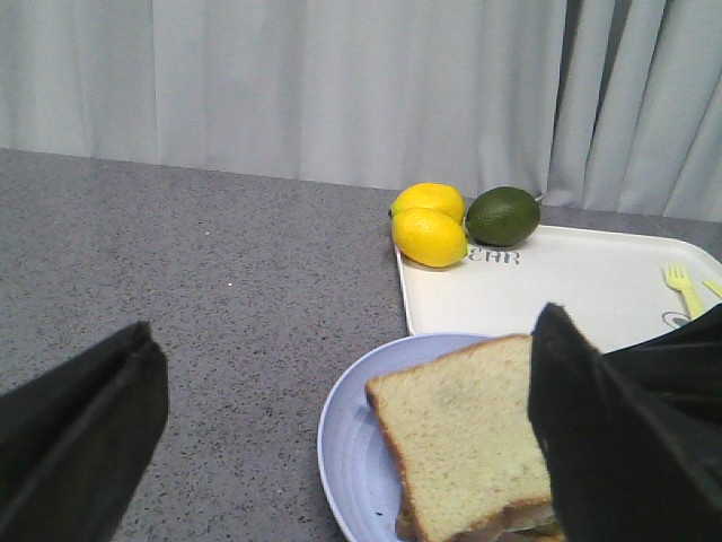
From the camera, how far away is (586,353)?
0.288 ft

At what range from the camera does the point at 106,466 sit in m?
0.080

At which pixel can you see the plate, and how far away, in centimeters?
(350, 440), 34.2 centimeters

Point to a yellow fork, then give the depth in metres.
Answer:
(680, 288), 0.585 metres

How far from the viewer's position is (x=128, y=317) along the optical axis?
0.440 m

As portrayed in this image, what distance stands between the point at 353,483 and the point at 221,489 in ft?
0.244

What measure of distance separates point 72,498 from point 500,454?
28.0cm

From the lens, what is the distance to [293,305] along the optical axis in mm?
482

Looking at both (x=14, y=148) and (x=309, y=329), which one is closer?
(x=309, y=329)

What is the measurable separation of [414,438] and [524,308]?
0.784 feet

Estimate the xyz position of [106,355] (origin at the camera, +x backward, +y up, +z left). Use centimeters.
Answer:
(-8.3, -1.6, 3.8)

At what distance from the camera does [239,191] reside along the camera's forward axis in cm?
68.5

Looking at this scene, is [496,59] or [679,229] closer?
[496,59]

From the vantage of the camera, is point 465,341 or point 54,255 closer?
point 465,341

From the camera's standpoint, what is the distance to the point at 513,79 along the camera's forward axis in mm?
695

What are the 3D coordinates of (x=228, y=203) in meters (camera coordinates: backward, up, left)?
(-0.648, 0.049, 0.156)

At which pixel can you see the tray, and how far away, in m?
[587,282], 0.583 m

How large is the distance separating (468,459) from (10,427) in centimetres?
28.6

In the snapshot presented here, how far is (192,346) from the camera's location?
42.0 cm

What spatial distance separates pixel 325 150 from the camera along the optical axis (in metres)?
0.729
